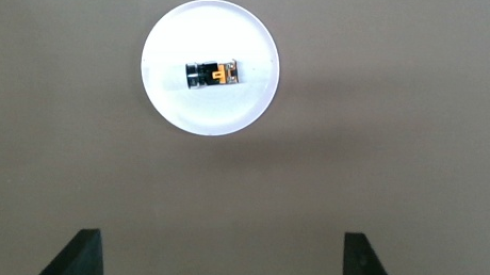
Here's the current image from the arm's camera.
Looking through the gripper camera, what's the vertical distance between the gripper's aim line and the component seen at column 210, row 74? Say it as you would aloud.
four centimetres up
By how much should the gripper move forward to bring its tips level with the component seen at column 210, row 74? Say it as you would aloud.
thirty-nine centimetres
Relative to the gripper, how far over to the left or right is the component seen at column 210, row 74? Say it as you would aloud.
four centimetres left
